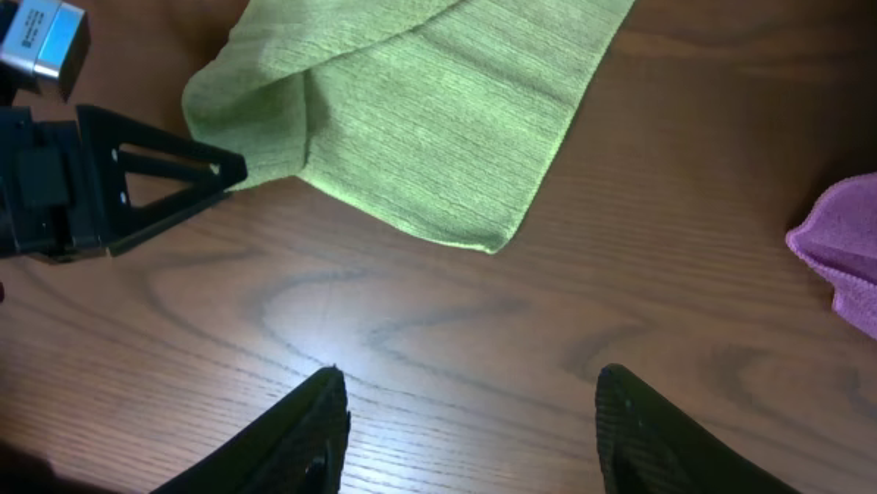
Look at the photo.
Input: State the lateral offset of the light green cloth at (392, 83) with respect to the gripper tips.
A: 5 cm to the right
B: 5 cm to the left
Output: B
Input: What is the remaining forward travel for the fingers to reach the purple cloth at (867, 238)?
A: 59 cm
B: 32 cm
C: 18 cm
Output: C
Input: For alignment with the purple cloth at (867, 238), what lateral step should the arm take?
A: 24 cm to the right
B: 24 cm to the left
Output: A
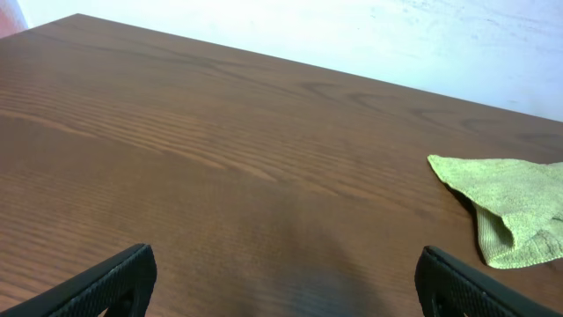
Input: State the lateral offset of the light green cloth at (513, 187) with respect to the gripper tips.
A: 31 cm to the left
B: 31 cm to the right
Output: B
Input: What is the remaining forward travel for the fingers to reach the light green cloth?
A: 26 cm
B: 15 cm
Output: A
